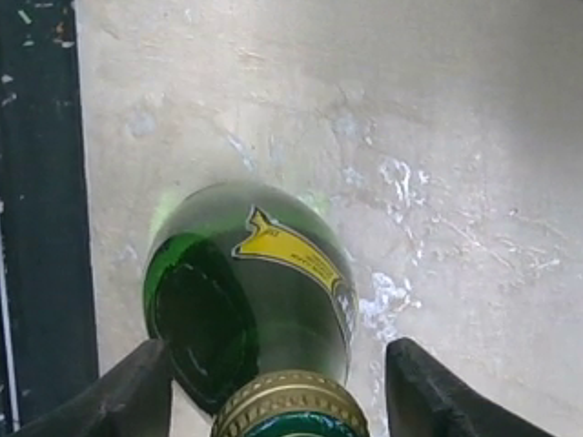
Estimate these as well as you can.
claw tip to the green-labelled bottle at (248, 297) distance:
2 cm.
